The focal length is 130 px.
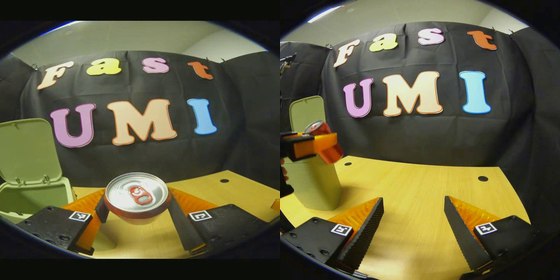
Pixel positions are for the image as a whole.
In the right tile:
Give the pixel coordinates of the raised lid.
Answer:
(306, 110)

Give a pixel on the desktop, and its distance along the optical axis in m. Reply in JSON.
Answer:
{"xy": [415, 183], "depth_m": 0.513}

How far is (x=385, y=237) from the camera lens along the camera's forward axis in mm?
228

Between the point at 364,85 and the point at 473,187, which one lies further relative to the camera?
the point at 364,85

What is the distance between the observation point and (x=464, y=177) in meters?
0.55

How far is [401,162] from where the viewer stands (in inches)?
29.07

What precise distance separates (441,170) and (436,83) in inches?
20.72

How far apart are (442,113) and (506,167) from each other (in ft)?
1.74

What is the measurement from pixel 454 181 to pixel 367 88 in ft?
2.65

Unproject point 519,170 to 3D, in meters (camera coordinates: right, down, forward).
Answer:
(0.652, 0.198, 0.620)

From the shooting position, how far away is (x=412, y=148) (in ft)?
2.42

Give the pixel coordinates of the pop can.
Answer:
[331, 154]

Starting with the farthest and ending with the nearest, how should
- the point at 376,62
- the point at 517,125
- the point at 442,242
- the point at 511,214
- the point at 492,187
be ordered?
the point at 376,62, the point at 517,125, the point at 492,187, the point at 511,214, the point at 442,242

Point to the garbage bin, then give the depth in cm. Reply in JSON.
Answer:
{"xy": [316, 186], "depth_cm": 25.0}

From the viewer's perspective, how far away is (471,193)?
0.43 meters

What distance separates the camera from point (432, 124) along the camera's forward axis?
682 mm

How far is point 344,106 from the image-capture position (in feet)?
2.62

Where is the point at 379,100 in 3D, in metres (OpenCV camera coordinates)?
(-0.247, -0.280, 0.734)

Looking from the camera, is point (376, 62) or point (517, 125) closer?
point (517, 125)

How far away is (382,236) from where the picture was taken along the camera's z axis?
0.23 meters

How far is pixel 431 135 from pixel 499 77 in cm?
58.1
